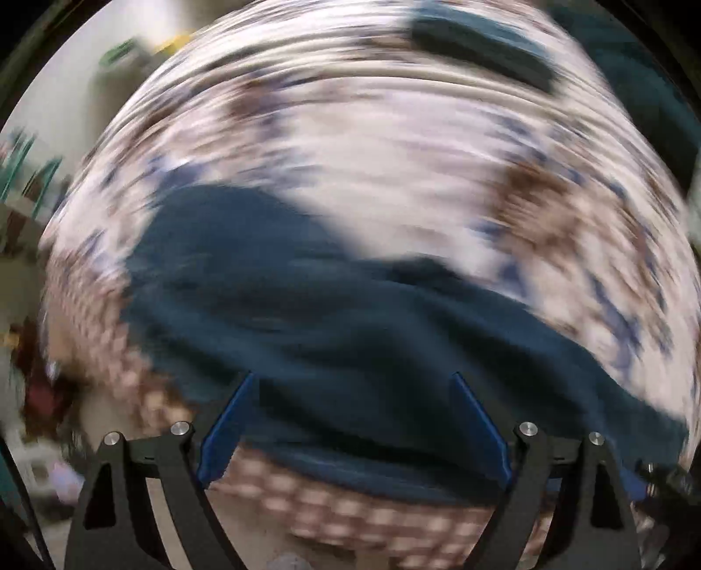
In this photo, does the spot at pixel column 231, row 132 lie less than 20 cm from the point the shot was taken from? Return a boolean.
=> false
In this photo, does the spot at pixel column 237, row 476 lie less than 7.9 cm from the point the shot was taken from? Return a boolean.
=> false
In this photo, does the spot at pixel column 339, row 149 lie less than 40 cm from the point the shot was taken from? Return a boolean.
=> true
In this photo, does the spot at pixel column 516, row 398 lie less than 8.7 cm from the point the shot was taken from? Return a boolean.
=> false
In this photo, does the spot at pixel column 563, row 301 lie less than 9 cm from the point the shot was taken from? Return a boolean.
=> false
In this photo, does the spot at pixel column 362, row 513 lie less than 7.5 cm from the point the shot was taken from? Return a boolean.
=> false
